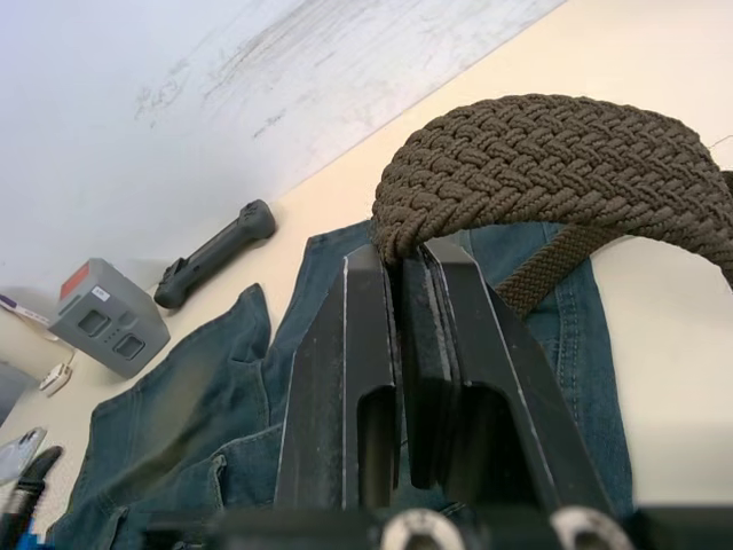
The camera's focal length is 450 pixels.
The surface at (574,410) lies at roughly 0.225 m from the camera.
Measured from the camera, the surface at (215,394) is 0.434 m away.
In this photo, of the surface at (419,205) and the surface at (140,361), the one closer to the camera is the surface at (419,205).
The surface at (708,191) lies at roughly 0.078 m from the camera.
